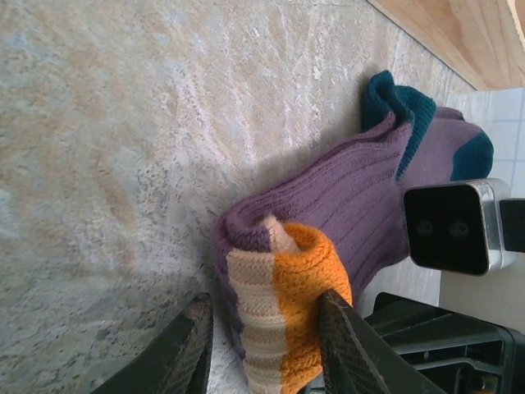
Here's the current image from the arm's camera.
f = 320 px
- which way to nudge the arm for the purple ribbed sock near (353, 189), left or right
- The answer is right.
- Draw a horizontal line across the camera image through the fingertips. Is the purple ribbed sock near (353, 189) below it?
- No.
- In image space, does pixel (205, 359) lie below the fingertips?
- Yes.
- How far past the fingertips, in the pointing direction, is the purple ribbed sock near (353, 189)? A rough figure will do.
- Looks like 5 cm.
